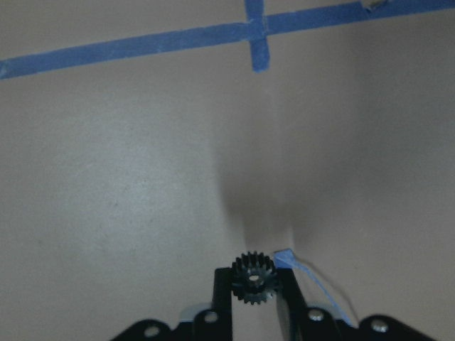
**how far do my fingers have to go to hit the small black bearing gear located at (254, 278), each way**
0.0 cm to the right, 0.8 cm up and 0.6 cm back.

